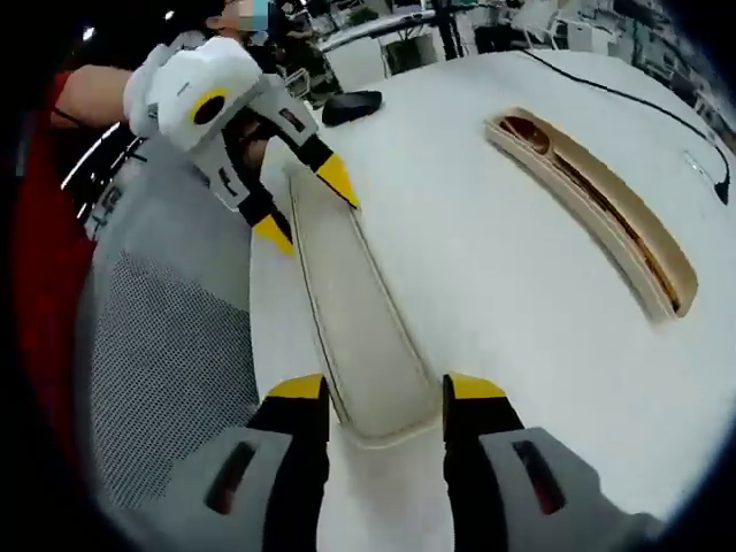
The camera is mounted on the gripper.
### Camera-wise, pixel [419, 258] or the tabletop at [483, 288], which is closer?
tabletop at [483, 288]

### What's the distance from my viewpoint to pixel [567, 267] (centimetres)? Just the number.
12.1

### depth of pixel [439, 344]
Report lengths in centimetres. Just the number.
13.2

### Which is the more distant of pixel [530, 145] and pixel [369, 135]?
pixel [369, 135]

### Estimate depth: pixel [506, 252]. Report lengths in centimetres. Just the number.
14.2

